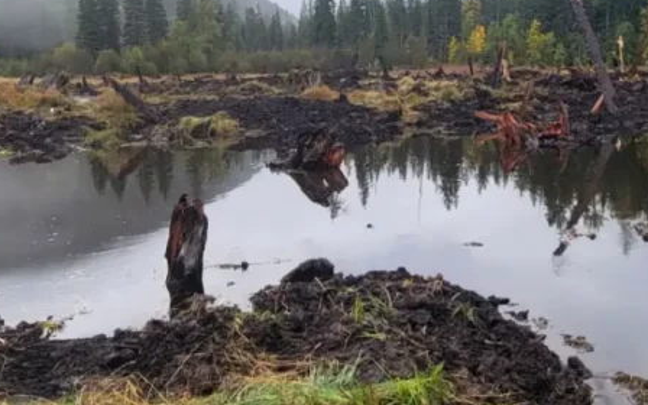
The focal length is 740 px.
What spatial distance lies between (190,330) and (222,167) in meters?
12.2

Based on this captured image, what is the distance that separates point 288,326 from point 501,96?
2522cm

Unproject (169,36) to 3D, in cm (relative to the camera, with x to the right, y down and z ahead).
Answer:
(-1601, -1733, 7733)

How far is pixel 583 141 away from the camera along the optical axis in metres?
20.1

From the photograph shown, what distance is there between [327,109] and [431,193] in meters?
14.5

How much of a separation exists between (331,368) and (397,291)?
2160mm

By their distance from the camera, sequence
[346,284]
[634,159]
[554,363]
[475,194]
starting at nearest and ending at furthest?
[554,363] < [346,284] < [475,194] < [634,159]

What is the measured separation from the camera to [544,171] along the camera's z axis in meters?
16.2

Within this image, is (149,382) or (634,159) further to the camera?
(634,159)

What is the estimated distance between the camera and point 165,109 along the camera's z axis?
98.4 ft

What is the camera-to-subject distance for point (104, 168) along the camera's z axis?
18219mm

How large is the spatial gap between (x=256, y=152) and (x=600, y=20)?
2478 inches

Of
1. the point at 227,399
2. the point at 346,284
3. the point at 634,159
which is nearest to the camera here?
the point at 227,399

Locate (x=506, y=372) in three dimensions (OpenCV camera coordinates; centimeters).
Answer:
(135, 125, 546)

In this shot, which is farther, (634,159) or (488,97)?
(488,97)

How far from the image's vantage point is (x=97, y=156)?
2029cm

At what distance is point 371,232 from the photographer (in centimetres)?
1124

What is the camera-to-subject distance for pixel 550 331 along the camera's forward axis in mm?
6924

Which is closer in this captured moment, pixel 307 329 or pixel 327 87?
pixel 307 329

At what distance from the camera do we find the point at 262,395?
14.5 feet

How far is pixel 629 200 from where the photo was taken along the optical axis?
1284cm

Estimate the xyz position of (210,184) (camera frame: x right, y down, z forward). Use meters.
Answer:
(-2.38, -0.40, 15.77)

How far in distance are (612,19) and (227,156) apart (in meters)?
62.9
